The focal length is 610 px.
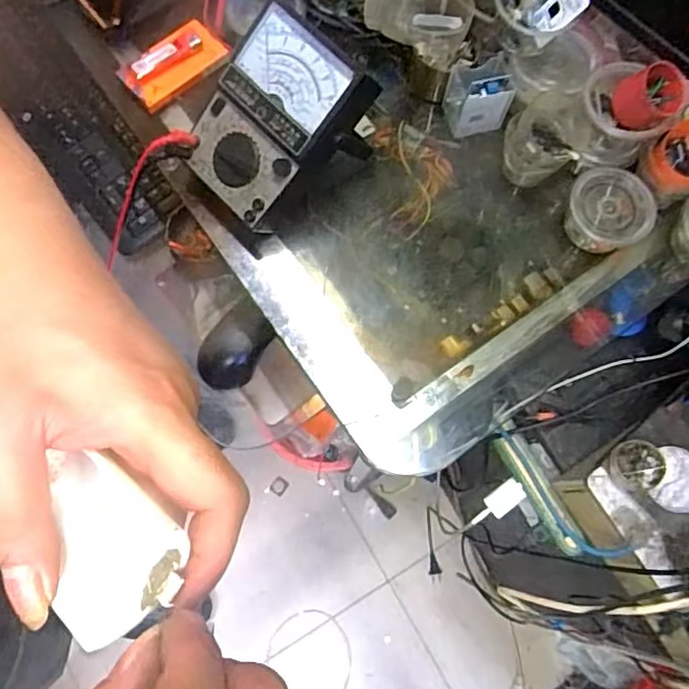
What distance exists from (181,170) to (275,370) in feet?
0.736

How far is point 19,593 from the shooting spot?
196 millimetres

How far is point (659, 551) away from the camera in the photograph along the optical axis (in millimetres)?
563

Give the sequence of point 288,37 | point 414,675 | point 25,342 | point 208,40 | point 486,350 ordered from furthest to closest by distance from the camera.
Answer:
point 414,675 → point 208,40 → point 486,350 → point 288,37 → point 25,342

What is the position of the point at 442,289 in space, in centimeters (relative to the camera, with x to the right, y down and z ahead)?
(10.6, -5.9, 66.2)

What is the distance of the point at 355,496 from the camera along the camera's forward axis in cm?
131.4

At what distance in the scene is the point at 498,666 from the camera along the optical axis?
4.141 feet

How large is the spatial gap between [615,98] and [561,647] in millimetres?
1157

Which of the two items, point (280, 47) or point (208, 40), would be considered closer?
point (280, 47)

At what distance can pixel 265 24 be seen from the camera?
0.520 meters

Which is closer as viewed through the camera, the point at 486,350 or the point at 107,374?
the point at 107,374

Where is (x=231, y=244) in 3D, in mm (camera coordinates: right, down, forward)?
(-108, -95, 584)

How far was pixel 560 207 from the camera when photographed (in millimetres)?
677

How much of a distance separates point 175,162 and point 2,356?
0.407 m

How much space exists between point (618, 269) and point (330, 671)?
103.4cm

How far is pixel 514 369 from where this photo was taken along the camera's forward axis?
2.300 ft

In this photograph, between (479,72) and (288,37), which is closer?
(288,37)

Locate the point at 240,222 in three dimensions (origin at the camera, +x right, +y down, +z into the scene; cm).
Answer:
(-9.8, -11.5, 57.9)

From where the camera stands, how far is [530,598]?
0.708m

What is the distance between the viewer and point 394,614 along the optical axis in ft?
4.189

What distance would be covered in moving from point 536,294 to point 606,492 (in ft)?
0.717

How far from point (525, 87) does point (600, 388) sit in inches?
13.28

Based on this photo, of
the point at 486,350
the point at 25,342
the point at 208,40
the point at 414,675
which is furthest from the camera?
the point at 414,675
